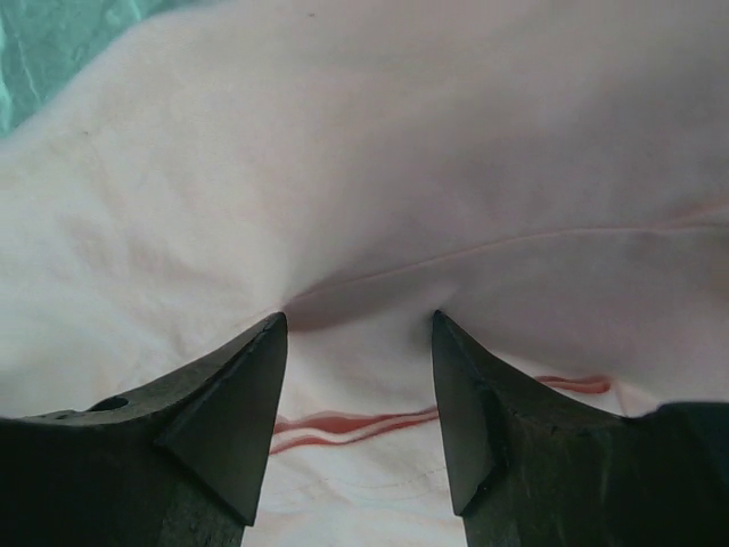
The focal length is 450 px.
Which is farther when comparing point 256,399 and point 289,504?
point 289,504

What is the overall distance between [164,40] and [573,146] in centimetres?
11.9

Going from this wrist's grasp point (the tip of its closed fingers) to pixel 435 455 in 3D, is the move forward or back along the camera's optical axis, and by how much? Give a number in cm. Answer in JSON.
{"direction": "forward", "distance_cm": 2.8}

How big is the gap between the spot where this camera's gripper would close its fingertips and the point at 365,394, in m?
0.04

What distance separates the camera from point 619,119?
114 mm

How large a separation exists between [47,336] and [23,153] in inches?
3.25

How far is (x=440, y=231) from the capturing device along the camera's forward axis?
0.448 ft

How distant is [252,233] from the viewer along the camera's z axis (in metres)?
0.15

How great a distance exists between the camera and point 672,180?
0.385 feet

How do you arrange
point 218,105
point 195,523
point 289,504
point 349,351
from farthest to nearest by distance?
1. point 289,504
2. point 349,351
3. point 218,105
4. point 195,523

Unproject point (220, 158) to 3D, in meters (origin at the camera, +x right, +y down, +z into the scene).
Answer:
(-0.048, -0.035, 0.140)

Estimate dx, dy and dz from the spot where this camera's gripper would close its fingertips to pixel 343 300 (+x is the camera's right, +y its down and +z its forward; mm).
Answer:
(-5, -8, 5)

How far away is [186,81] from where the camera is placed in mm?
132

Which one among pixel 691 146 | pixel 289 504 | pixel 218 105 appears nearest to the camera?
pixel 691 146

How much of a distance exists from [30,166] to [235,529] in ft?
0.47

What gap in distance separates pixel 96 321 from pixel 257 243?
3.45 inches

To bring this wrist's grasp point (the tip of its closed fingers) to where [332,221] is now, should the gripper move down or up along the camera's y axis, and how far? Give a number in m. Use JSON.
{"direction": "up", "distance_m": 0.034}

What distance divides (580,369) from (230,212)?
0.417ft

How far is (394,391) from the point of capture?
0.17 meters

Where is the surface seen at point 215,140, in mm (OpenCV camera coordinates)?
(-49, -40, 138)

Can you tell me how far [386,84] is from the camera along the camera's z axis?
12.1 cm

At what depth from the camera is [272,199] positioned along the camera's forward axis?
143 millimetres

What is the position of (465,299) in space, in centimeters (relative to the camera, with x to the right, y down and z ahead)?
(3.0, 0.9, 14.5)

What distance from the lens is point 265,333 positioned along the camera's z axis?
0.12m

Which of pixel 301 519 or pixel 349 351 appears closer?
pixel 349 351

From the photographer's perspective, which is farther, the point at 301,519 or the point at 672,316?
the point at 301,519

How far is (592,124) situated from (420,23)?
0.169 feet
